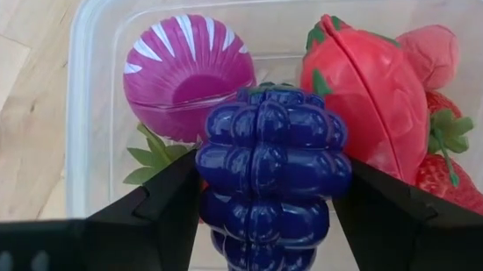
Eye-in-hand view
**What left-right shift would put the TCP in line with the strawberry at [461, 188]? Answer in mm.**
77 mm right.

